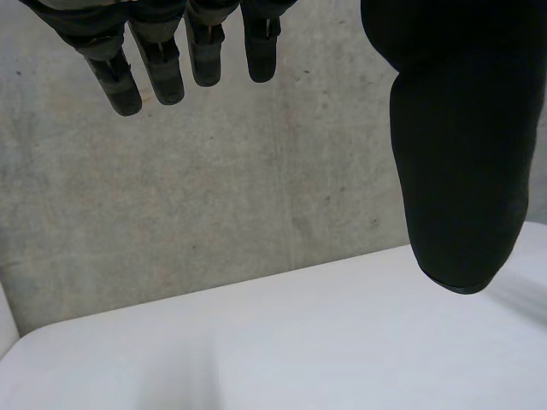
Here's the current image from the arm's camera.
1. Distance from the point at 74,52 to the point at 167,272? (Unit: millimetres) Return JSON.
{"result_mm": 446}
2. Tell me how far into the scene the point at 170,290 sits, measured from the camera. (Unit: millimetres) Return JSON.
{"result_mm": 713}
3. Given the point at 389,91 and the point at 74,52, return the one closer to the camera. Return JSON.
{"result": "point at 74,52"}
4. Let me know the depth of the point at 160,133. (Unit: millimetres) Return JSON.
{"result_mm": 649}
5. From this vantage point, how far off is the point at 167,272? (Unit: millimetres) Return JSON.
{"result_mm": 704}
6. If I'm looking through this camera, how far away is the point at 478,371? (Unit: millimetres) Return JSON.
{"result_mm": 442}
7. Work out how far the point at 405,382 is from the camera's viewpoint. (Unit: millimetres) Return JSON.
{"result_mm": 431}
